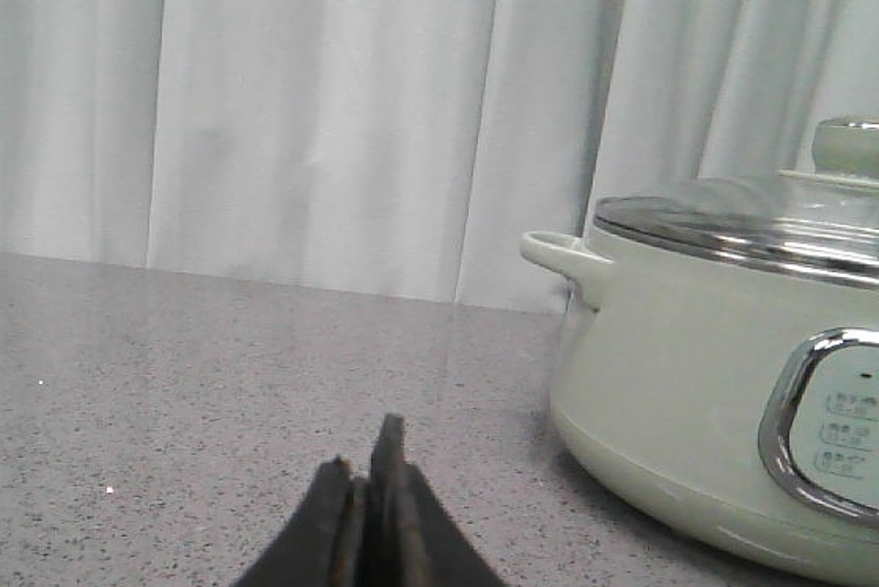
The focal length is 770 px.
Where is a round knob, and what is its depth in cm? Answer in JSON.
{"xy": [845, 142], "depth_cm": 36.3}
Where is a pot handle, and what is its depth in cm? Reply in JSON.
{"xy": [559, 252], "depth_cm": 37.0}
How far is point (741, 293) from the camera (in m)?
0.306
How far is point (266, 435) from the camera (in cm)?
42.4
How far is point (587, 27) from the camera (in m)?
0.710
